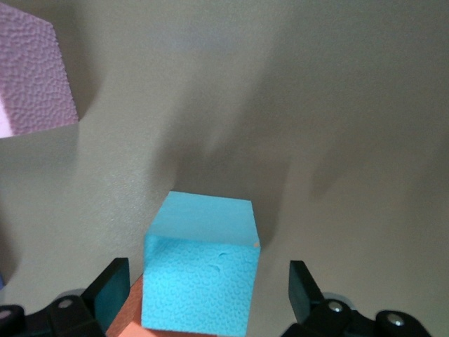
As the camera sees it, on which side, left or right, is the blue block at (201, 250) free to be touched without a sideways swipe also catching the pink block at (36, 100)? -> Right
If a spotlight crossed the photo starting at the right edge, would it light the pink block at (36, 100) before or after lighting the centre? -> After
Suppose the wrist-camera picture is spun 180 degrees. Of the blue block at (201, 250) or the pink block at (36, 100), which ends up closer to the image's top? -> The blue block
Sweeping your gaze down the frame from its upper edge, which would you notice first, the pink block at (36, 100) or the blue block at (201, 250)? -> The pink block
